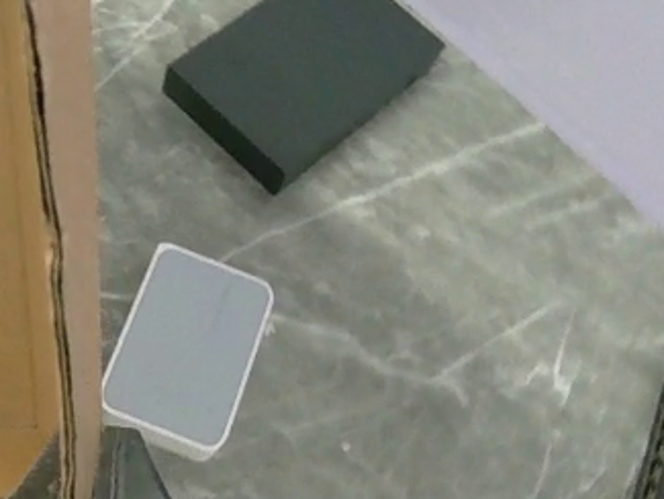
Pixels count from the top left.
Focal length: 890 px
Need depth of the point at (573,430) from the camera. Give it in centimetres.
54 cm
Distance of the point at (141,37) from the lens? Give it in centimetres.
57 cm
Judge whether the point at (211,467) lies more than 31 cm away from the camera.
yes
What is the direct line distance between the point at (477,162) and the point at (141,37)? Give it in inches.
9 in
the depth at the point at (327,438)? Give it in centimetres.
48 cm
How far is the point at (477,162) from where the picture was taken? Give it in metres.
0.61 m
